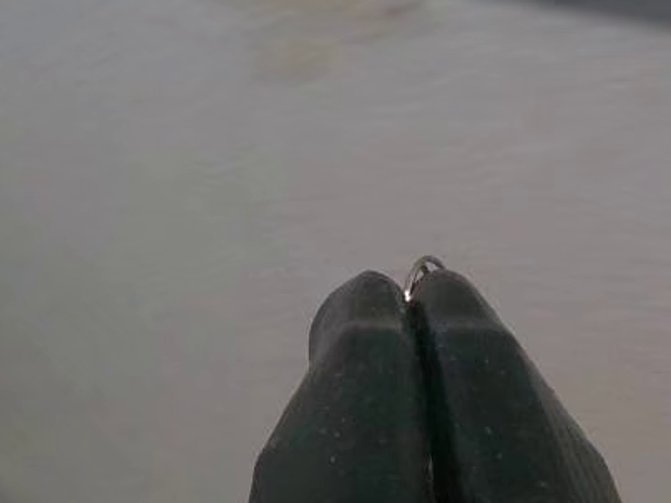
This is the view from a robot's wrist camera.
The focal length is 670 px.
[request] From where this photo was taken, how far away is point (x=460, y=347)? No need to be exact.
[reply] 7 centimetres
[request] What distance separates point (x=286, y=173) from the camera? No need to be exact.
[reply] 29 centimetres
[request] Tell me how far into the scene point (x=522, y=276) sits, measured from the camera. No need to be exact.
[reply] 26 centimetres
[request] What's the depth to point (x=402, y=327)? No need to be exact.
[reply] 8 centimetres
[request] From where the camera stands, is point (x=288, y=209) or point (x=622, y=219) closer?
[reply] Point (x=622, y=219)
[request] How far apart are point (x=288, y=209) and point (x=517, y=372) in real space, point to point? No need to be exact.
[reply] 23 centimetres
